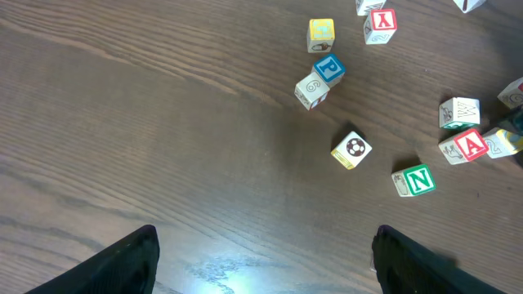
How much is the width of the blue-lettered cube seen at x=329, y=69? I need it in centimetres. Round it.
That'd be about 4 centimetres.
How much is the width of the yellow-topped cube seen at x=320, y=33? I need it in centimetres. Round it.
That'd be about 3 centimetres.
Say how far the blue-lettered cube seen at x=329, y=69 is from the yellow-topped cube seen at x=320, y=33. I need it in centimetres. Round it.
It's about 5 centimetres.
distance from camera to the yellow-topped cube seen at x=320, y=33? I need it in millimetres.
Depth: 334 millimetres.
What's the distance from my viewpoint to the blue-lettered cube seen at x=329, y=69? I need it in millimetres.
323 millimetres, roughly.
